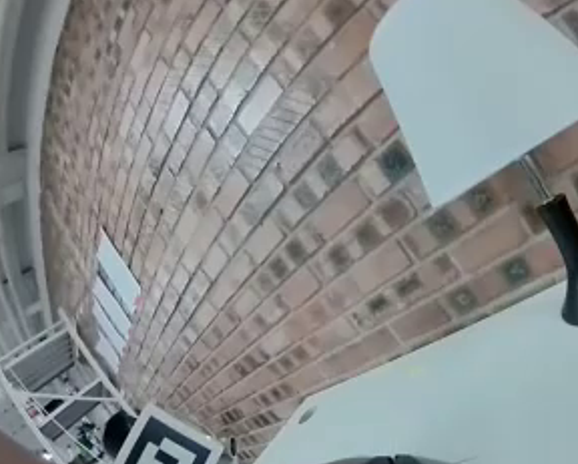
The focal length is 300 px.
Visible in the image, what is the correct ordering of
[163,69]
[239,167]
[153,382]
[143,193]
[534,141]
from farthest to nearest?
[153,382] > [143,193] > [163,69] > [239,167] > [534,141]

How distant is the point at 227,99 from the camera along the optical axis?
0.624 m

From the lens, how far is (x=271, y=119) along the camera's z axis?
569 mm

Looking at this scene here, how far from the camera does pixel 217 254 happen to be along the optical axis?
765 mm

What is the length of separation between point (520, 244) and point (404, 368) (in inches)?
11.34

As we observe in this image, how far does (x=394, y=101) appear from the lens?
0.290m

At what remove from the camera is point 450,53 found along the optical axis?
0.211 metres

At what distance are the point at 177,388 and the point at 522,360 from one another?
1379mm

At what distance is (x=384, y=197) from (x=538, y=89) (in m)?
0.313

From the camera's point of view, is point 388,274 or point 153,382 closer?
point 388,274

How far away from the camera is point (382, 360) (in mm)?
550

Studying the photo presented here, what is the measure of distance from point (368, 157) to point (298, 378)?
56.4 centimetres

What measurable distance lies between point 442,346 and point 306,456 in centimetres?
29.9

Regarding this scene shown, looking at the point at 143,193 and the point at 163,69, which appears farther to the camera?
the point at 143,193

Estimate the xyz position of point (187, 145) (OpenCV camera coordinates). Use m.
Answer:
(-0.233, -0.198, 0.732)

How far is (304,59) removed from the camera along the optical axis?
19.79 inches

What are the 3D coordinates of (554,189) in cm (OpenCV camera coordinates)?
(33.8, -7.8, 30.6)

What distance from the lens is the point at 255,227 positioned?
2.174 feet

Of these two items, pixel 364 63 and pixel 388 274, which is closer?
pixel 364 63

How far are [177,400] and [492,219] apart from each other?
149.8cm

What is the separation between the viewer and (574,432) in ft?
0.391

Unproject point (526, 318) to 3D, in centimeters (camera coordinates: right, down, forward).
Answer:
(31.0, 10.3, 30.5)

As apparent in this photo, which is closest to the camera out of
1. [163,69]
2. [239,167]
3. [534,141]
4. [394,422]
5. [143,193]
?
[534,141]
